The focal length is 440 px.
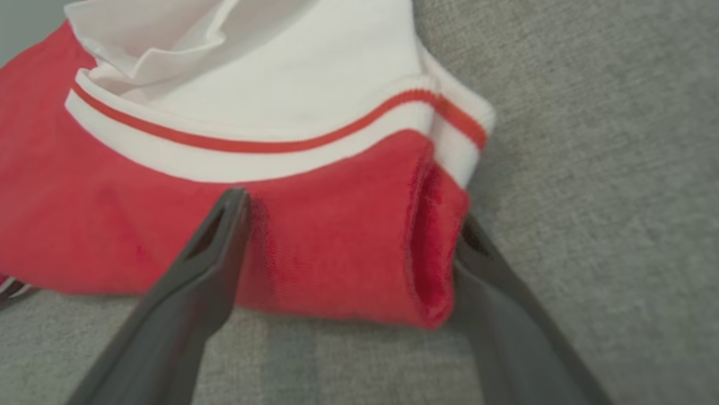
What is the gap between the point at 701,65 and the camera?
0.09 meters

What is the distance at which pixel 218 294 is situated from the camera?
0.08 meters

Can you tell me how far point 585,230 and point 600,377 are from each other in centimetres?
2.5

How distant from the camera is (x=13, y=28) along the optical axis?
64.0 cm

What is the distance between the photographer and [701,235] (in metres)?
0.08

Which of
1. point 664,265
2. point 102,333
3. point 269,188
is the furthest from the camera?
point 102,333

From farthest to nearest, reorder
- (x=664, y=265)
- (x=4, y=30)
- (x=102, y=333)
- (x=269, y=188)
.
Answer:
(x=4, y=30) > (x=102, y=333) > (x=269, y=188) > (x=664, y=265)

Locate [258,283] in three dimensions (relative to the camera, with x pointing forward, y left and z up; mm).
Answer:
(100, 23, -18)

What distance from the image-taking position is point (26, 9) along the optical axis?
0.61 meters

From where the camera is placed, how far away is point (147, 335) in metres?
0.07

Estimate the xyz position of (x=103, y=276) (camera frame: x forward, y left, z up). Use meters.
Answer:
(0.120, 0.072, -0.021)

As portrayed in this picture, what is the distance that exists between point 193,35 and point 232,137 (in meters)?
0.05

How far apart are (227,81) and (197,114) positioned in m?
0.01

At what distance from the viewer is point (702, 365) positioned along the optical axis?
0.07 m

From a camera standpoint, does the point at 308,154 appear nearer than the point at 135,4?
Yes

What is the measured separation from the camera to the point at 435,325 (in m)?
0.08

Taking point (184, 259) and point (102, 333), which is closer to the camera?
point (184, 259)

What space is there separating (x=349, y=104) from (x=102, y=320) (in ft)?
0.33

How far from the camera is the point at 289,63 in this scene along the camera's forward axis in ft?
0.43

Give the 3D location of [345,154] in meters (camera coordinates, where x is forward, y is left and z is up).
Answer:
(0.097, 0.003, 0.011)

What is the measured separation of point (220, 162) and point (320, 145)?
3.2 cm

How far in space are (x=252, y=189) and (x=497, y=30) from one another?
0.243 feet
